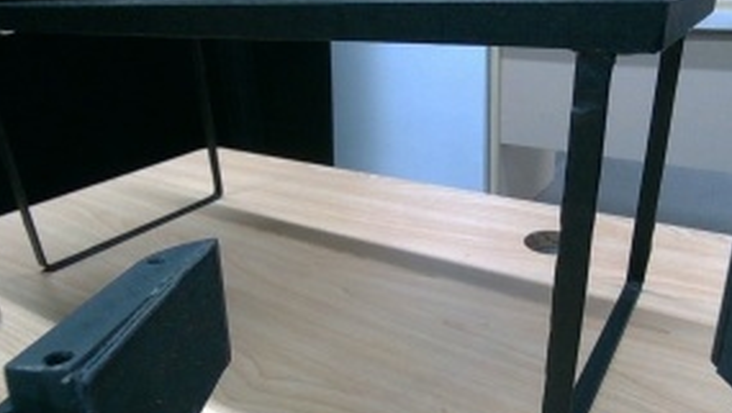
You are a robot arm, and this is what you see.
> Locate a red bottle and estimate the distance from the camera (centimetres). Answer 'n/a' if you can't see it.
n/a
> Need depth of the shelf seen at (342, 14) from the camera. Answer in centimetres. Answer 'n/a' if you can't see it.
24.1
